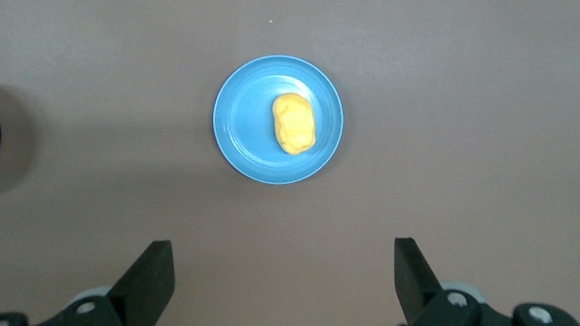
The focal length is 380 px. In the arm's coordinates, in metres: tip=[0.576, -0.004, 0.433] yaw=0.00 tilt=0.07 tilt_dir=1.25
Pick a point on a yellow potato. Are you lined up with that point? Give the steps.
Yellow potato: pixel (294, 121)
Going straight down, the gripper lands at: (293, 136)
Error right in the image ≈ 0.002 m
Error up in the image ≈ 0.021 m
Image right, in the arm's axes = (cos(yaw), sin(yaw)) = (cos(0.00), sin(0.00)) = (1.000, 0.000)
Image up, in the arm's axes = (-sin(yaw), cos(yaw)) = (0.000, 1.000)
Move = error right × image right + error up × image up = 0.002 × (1.000, 0.000) + 0.021 × (0.000, 1.000) = (0.002, 0.021) m
Goal = tip + move = (0.576, -0.004) + (0.002, 0.021) = (0.578, 0.017) m
Distance to move = √(0.002² + 0.021²) = 0.021 m
Lined up (within 0.02 m)? 0.021 ≥ 0.02, so no
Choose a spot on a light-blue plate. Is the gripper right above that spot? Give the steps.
Light-blue plate: pixel (249, 145)
Going straight down, the gripper lands at: (293, 136)
Error right in the image ≈ -0.069 m
Error up in the image ≈ -0.020 m
Image right, in the arm's axes = (cos(yaw), sin(yaw)) = (cos(0.00), sin(0.00)) = (1.000, 0.000)
Image up, in the arm's axes = (-sin(yaw), cos(yaw)) = (0.000, 1.000)
Move = error right × image right + error up × image up = -0.069 × (1.000, 0.000) + (-0.020) × (0.000, 1.000) = (-0.069, -0.020) m
Goal = tip + move = (0.576, -0.004) + (-0.069, -0.020) = (0.507, -0.024) m
Distance to move = √((-0.069)² + (-0.020)²) = 0.072 m
Lined up (within 0.02 m)? 0.072 ≥ 0.02, so no
